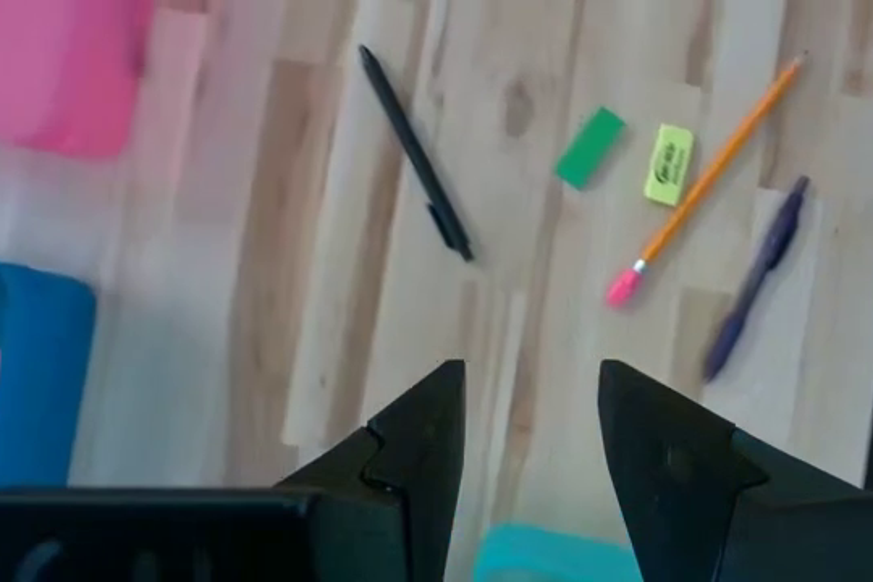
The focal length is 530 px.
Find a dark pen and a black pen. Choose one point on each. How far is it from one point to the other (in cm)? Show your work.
Dark pen: pixel (783, 231), depth ≈ 32.2 cm
Black pen: pixel (445, 217), depth ≈ 31.4 cm
Difference across the image ≈ 20.8 cm
Depth difference = 32.2 − 31.4 = 0.8 cm
Total distance = √(difference across the image² + depth difference²) = √(20.8² + 0.8²) = 20.8 cm
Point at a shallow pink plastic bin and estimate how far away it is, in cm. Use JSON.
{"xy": [57, 47], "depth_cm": 31.2}
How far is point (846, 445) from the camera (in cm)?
32.8
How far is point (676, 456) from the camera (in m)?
0.07
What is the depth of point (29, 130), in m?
0.31
